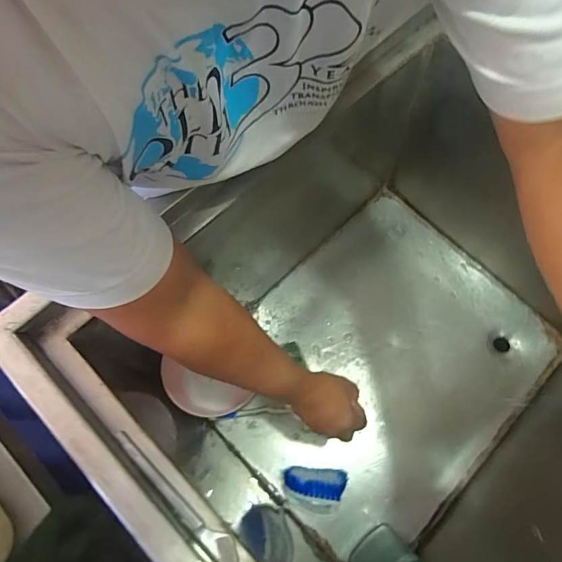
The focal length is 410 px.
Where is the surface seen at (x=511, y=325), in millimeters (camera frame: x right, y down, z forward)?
(469, 91, 803)

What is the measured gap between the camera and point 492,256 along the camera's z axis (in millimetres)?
803

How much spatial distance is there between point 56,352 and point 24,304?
0.06 m

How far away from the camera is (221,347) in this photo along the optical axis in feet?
1.27

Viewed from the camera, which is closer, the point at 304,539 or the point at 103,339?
the point at 103,339

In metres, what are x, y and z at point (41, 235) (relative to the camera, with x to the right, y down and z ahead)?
(-0.133, -0.025, 0.239)

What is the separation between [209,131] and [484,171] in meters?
0.55

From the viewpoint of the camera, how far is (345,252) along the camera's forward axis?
86.1 cm

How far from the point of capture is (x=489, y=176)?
0.68 meters

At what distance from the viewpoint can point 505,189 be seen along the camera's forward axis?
0.68 metres

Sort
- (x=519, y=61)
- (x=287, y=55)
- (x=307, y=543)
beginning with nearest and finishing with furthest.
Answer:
(x=519, y=61) < (x=287, y=55) < (x=307, y=543)

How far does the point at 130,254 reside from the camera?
0.940ft

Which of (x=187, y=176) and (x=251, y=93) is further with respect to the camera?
(x=187, y=176)

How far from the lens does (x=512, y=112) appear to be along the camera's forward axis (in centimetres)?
25.3

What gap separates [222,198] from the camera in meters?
0.47

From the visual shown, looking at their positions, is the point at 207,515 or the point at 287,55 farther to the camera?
the point at 207,515

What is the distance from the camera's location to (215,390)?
64.8 centimetres

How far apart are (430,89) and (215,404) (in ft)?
1.94

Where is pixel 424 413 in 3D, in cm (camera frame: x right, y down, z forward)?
(27.3, 25.1, 75.5)

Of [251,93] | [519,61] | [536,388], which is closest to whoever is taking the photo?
[519,61]

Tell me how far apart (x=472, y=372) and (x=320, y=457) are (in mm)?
339

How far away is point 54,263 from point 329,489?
0.58 meters

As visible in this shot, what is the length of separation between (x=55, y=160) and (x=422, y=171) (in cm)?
70.0
